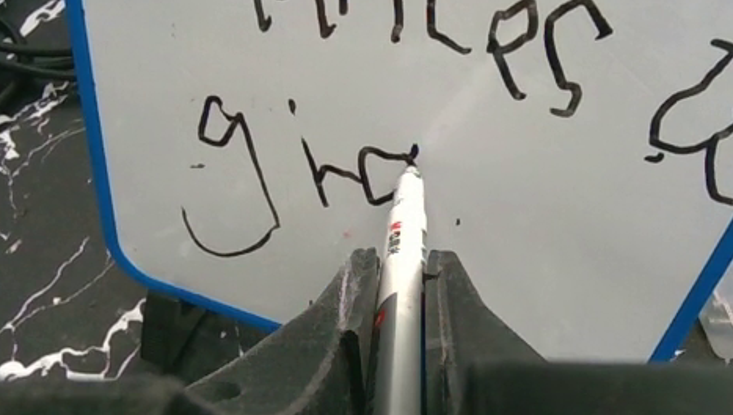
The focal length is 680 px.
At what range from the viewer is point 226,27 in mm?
195

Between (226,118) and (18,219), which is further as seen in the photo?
(18,219)

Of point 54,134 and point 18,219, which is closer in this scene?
point 18,219

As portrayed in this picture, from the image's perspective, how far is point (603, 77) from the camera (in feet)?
0.548

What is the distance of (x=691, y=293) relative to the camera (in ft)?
0.645

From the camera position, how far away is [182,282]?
27.4cm

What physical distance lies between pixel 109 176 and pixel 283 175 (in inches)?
2.78

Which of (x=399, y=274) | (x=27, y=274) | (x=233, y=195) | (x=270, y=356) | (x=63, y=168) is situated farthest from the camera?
(x=63, y=168)

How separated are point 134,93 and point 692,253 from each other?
7.00 inches

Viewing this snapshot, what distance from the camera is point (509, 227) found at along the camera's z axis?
0.673 feet

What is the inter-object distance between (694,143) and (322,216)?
0.118 m

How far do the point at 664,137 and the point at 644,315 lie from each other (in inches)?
2.53

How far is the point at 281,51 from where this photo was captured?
194mm

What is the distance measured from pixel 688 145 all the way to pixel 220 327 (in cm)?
20.4

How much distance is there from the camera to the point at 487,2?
165mm

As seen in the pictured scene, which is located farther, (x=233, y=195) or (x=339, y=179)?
(x=233, y=195)

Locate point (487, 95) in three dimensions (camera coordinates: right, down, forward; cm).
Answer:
(3.3, -3.0, 18.0)

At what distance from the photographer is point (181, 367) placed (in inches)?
11.42

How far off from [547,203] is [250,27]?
98 millimetres

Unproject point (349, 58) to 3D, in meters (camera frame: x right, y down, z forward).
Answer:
(-0.004, -0.041, 0.188)

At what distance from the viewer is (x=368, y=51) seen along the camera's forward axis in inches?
7.25

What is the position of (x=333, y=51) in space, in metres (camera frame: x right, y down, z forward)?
(-0.009, -0.043, 0.188)

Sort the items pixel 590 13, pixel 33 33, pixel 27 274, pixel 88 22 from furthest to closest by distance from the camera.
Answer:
1. pixel 33 33
2. pixel 27 274
3. pixel 88 22
4. pixel 590 13
